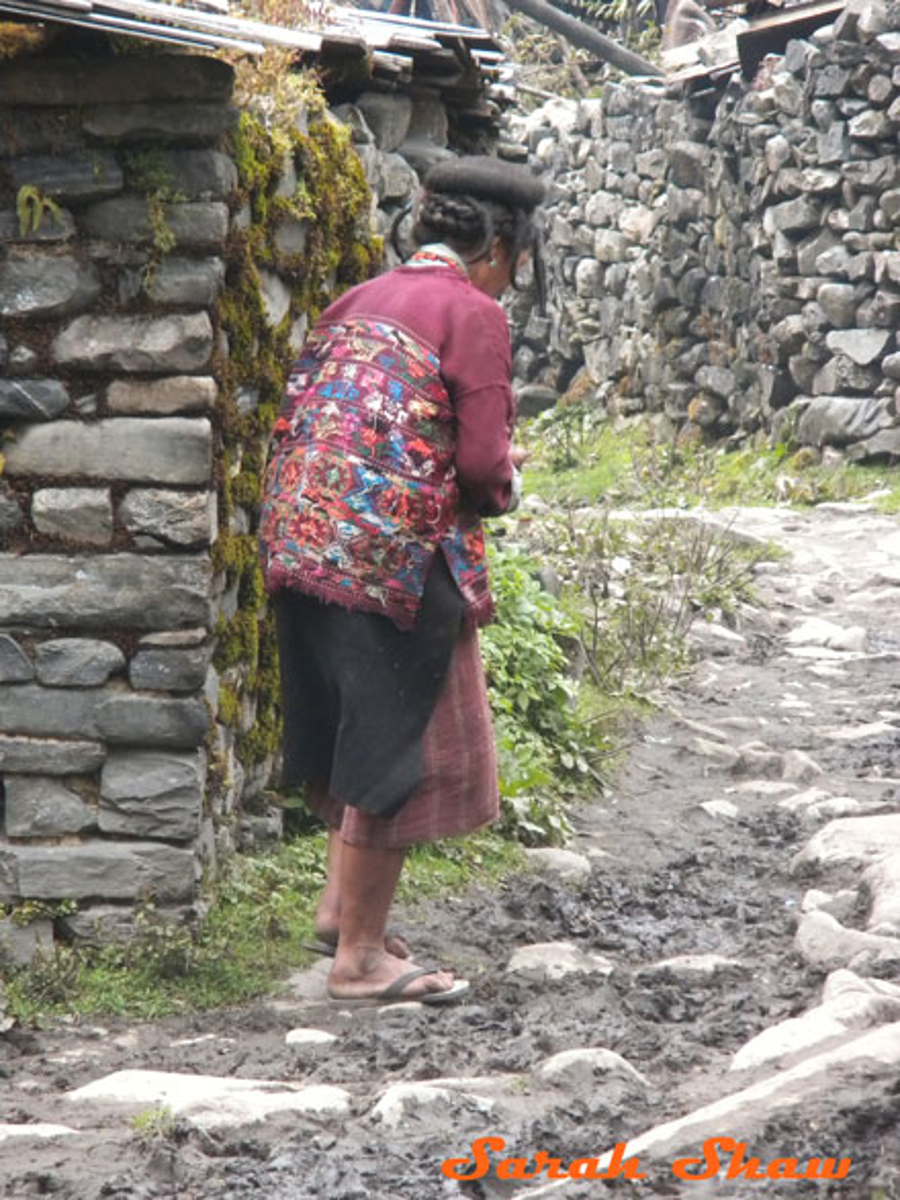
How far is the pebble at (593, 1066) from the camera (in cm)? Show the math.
Edges: (538, 1073), (645, 1077)
Real span ~ 19.7 cm
Span in pixels = sqrt((645 - 538)**2 + (1077 - 1073)**2) = 107 px
Focal length ~ 3520 px
Distance = focal length * real span / span in pixels = 3520 * 19.7 / 107 = 648.1 cm
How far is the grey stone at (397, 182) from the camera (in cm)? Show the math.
Edges: (396, 153), (396, 205)
Real span ~ 17.5 cm
Span in pixels = 205 - 153 = 52 px
Distance = focal length * real span / span in pixels = 3520 * 17.5 / 52 = 1184.6 cm
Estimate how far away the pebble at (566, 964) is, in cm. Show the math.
Edges: (506, 973), (612, 963)
Real span ~ 25.7 cm
Span in pixels = sqrt((612 - 506)**2 + (973 - 963)**2) = 106 px
Distance = focal length * real span / span in pixels = 3520 * 25.7 / 106 = 853.4 cm
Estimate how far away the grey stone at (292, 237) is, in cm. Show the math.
Edges: (290, 218), (290, 256)
Real span ~ 10.1 cm
Span in pixels = 256 - 218 = 38 px
Distance = focal length * real span / span in pixels = 3520 * 10.1 / 38 = 935.6 cm
